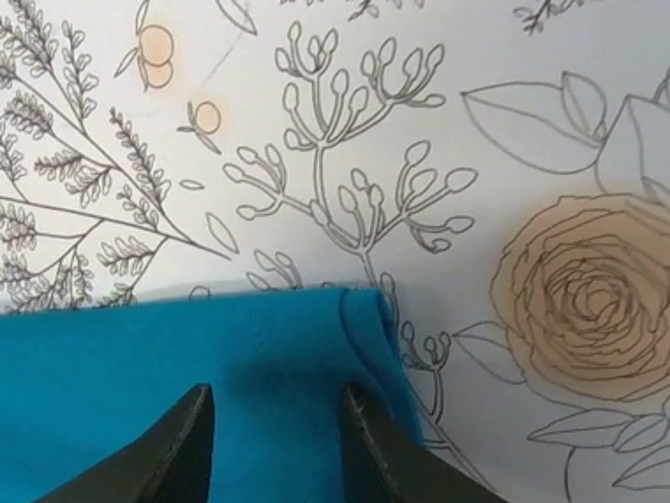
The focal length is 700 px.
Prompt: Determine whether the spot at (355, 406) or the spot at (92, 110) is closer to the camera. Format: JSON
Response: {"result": "spot at (355, 406)"}

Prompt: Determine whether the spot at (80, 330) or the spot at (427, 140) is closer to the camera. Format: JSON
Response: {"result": "spot at (427, 140)"}

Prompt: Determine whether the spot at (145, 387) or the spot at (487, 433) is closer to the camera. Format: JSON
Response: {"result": "spot at (487, 433)"}

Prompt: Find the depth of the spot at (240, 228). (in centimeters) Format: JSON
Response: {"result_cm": 15.7}

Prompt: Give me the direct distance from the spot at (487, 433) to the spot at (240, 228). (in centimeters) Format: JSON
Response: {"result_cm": 6.9}

